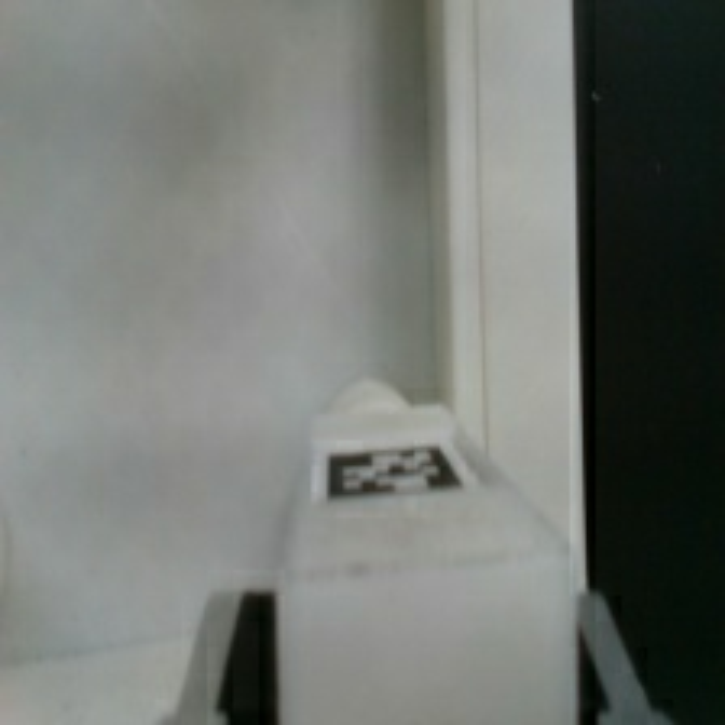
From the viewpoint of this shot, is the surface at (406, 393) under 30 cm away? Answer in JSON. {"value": true}
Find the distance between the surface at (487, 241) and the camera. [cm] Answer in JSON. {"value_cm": 11.2}
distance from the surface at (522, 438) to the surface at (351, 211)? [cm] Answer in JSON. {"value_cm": 5.7}
